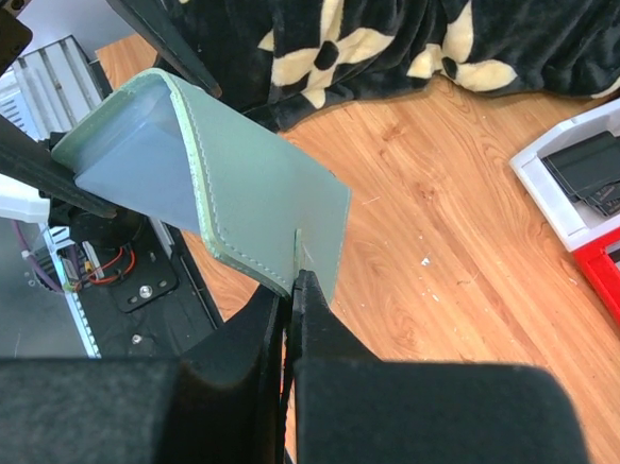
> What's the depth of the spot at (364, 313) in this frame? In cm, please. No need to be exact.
49 cm.
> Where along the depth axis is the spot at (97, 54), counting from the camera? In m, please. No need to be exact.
0.63 m.
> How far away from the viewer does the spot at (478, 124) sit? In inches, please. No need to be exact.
22 in.
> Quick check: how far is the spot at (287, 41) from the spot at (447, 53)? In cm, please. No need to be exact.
20 cm.
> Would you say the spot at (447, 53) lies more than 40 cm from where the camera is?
Yes.
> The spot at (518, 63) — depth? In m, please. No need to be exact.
0.53 m.
